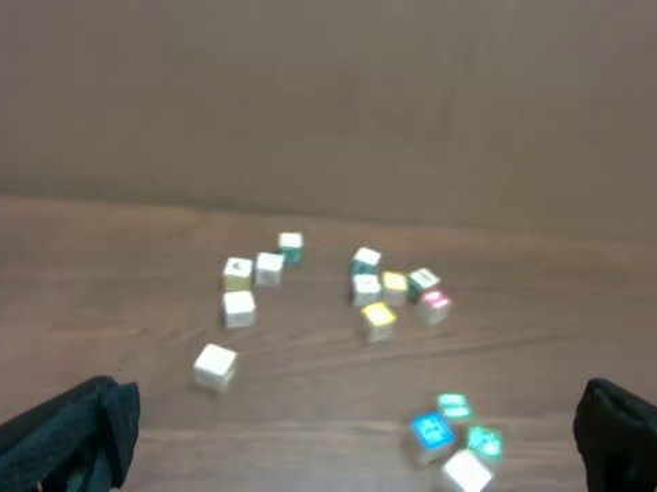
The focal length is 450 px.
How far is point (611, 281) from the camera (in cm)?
72.8
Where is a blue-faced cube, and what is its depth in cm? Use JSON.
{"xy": [434, 439], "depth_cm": 40.7}
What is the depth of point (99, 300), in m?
0.506
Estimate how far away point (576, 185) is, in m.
0.773
